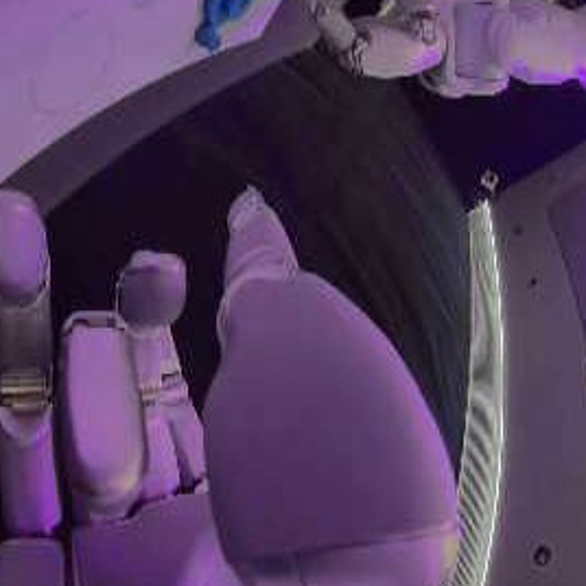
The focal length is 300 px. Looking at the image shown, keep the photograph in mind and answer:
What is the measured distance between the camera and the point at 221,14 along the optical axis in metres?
0.213

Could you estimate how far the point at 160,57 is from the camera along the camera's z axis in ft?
0.681

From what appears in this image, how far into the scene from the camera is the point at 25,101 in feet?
0.353

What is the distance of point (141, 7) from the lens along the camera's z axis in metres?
0.143

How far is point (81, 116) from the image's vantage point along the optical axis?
16.7 centimetres

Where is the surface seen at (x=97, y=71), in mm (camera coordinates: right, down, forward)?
(-126, -128, 150)

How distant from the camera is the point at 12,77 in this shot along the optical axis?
89 millimetres

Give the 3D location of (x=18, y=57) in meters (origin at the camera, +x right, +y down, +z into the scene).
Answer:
(-0.129, -0.102, 0.086)

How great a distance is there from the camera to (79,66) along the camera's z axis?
5.21 inches

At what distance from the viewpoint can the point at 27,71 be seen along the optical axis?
96 mm

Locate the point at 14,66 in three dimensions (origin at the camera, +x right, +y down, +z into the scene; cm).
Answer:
(-13.2, -9.9, 8.6)

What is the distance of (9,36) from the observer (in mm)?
73
